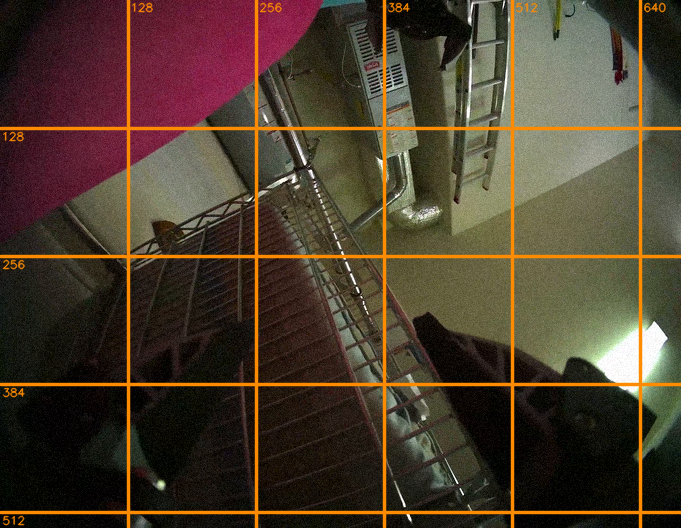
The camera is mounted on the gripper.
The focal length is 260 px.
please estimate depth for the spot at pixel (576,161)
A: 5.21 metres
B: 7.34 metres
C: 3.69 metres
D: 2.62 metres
D: 2.62 metres
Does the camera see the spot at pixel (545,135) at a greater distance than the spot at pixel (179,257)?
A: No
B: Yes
B: Yes
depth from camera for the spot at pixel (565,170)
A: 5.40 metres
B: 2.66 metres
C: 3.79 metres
B: 2.66 metres
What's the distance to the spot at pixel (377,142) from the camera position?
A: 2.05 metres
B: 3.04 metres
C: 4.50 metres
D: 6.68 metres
A: 2.05 metres
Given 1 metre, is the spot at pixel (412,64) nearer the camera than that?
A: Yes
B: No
B: No
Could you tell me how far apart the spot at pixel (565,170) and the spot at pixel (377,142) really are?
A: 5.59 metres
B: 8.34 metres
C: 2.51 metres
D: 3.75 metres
C: 2.51 metres
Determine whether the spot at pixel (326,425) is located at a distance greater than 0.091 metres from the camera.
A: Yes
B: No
A: Yes
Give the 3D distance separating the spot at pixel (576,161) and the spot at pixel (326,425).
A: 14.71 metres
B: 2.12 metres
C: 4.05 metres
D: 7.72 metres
C: 4.05 metres
